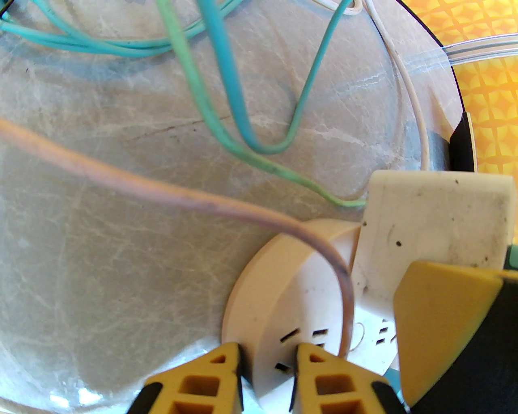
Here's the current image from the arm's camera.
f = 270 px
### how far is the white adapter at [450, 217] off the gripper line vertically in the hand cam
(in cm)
Looks like 5.4 cm up.

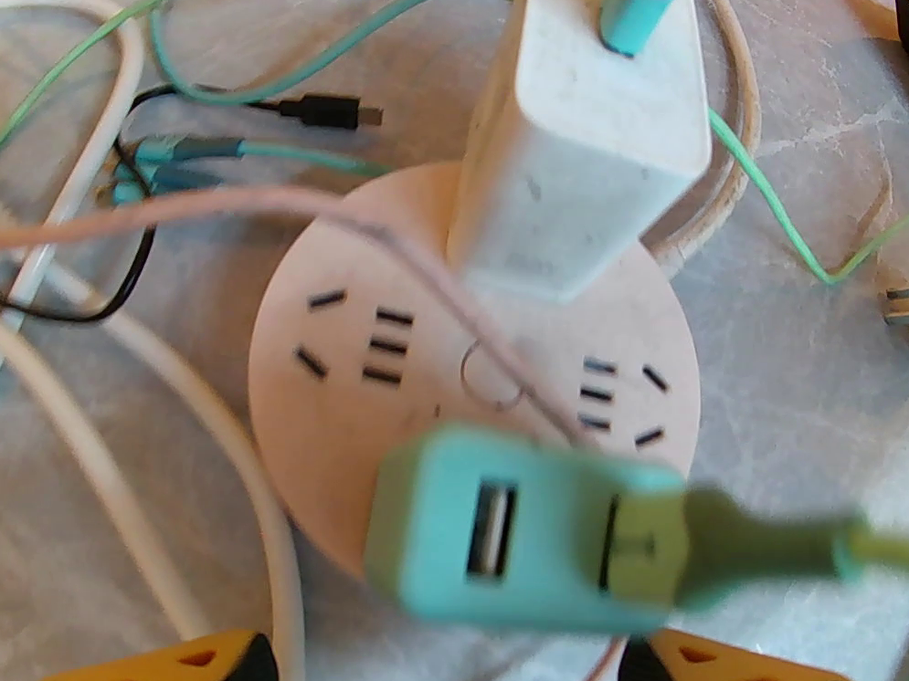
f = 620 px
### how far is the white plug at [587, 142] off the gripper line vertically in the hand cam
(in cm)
Looks like 7.1 cm up.

